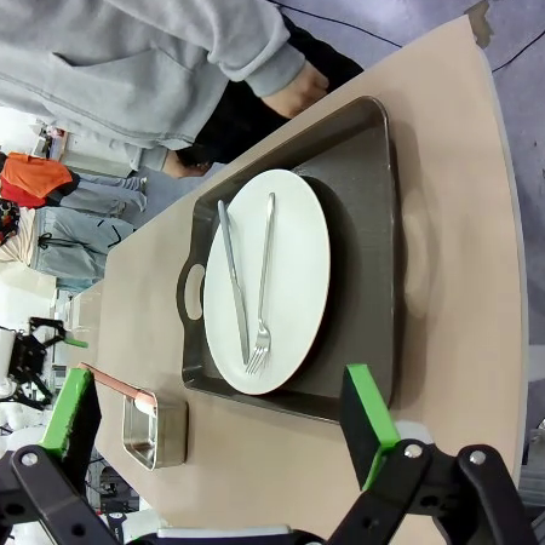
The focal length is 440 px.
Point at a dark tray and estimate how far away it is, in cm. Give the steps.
Location: (343, 156)
Endpoints: (290, 139), (290, 412)
Apparent size = 412 - 139 = 273 px
Physical size ~ 29.7 cm
Depth = focal length * physical size / apparent size = 440 * 29.7 / 273 = 47.9 cm
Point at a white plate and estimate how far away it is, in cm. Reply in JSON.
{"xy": [300, 259], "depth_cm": 44.9}
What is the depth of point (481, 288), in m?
0.28
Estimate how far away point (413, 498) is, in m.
0.08
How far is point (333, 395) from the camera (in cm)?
39.8
